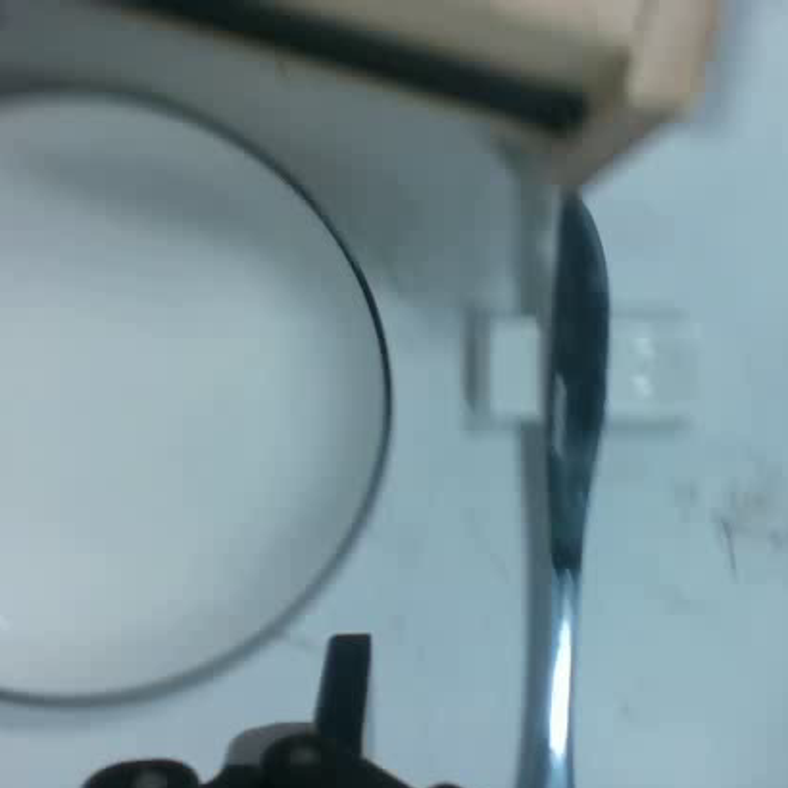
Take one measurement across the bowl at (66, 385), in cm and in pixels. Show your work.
Actual size ≈ 17.9 cm
Opposite edges: (100, 93), (100, 700)
Apparent size = 700 - 93 = 607 px
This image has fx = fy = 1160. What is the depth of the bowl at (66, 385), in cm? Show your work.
Depth = focal length × actual size / apparent size = 1160 × 17.9 / 607 = 34.2 cm
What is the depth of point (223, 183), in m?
0.350
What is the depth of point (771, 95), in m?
0.379
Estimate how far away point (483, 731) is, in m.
0.380
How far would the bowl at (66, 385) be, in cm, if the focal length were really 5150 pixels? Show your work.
Depth = focal length × actual size / apparent size = 5150 × 17.9 / 607 = 151.9 cm
